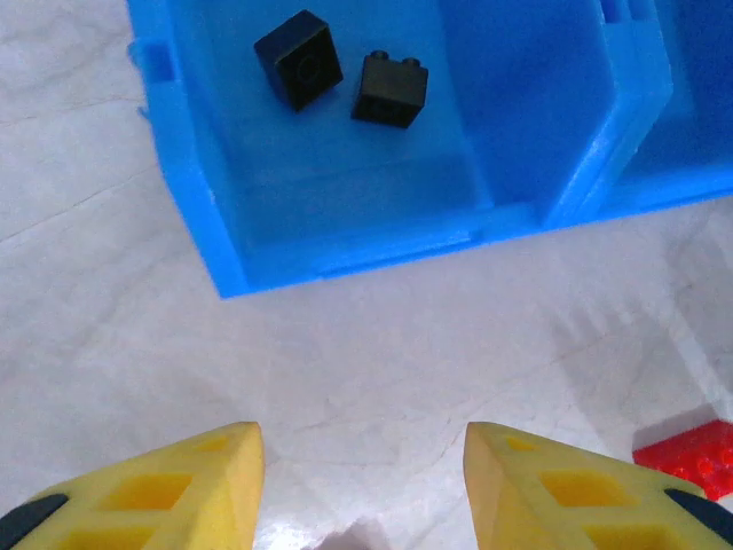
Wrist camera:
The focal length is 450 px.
How far is it from the fingertips to the small black cube brick at (299,57)?
Answer: About 179 millimeters
Tell me the gap between the fingertips and the red lego.
Answer: About 251 millimeters
